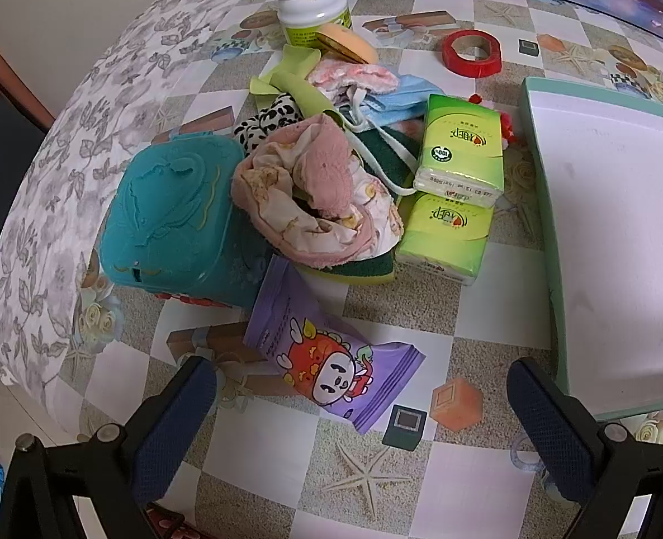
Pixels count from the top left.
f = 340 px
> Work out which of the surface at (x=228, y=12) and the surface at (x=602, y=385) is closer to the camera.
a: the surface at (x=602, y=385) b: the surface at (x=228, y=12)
a: the surface at (x=602, y=385)
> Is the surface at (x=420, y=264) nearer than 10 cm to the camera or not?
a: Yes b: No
b: No
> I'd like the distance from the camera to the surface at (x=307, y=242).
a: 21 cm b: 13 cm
b: 13 cm
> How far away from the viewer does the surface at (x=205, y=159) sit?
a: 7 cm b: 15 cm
b: 15 cm
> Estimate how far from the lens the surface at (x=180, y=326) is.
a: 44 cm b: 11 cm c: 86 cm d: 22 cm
d: 22 cm
